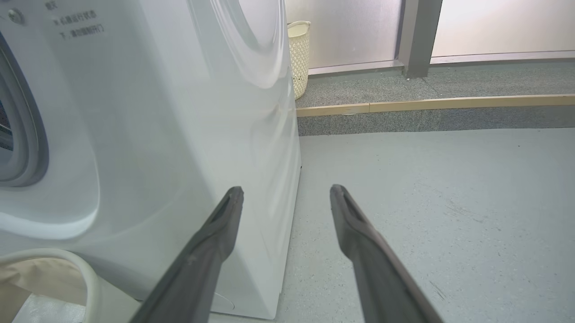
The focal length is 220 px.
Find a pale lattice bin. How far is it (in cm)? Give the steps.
Location: (298, 28)
Edges: (295, 98), (298, 21)
Apparent span = sqrt((298 - 295)^2 + (98 - 21)^2) = 77 px
Actual span ≈ 26.7 cm
Depth = focal length * actual span / apparent span = 220 * 26.7 / 77 = 76.3 cm
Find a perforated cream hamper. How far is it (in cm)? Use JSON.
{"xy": [55, 290], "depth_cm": 33.9}
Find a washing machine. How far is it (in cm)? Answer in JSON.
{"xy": [148, 122], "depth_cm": 14.4}
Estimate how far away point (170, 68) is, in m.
0.129
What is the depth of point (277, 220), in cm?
39.4
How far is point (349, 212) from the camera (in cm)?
9.0
